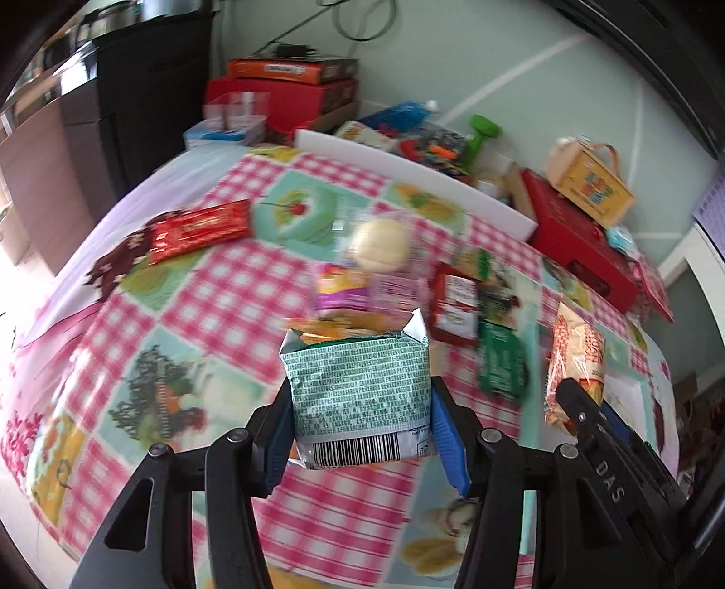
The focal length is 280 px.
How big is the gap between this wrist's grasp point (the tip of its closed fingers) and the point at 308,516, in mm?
114

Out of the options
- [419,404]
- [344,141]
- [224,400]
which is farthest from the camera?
[344,141]

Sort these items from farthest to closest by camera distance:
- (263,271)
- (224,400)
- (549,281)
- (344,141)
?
(344,141), (549,281), (263,271), (224,400)

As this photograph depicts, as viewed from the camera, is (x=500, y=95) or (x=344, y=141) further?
(x=500, y=95)

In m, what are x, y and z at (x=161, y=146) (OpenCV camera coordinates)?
(-0.442, -0.367, 0.414)

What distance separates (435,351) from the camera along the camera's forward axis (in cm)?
24.5

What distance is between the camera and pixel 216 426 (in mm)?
172

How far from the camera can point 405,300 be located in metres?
0.230

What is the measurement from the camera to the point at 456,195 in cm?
37.9

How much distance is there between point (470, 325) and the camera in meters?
0.240

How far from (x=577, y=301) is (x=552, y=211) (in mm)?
196

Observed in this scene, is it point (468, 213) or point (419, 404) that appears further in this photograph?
point (468, 213)

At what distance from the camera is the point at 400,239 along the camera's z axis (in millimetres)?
259

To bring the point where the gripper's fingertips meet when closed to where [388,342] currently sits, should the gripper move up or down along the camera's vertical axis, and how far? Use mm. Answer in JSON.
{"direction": "up", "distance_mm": 23}

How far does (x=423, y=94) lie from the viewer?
500 millimetres

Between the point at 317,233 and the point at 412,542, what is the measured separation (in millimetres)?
303

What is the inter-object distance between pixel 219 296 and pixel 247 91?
498 millimetres

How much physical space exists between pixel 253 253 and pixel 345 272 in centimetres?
10.5

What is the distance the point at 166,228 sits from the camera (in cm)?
24.3

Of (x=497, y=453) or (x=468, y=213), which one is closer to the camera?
(x=497, y=453)

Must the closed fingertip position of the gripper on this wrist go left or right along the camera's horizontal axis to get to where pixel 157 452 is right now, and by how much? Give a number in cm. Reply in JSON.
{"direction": "left", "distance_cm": 6.0}

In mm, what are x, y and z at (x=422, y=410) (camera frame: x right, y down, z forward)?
(23, 38, 101)

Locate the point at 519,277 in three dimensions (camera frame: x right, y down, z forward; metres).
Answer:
(0.209, -0.045, 0.325)

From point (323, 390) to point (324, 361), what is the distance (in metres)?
0.011

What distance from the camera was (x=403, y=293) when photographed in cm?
23.2

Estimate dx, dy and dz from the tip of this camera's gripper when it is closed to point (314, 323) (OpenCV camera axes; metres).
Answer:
(-0.034, -0.026, 0.073)

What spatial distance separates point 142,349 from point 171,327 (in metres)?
0.035
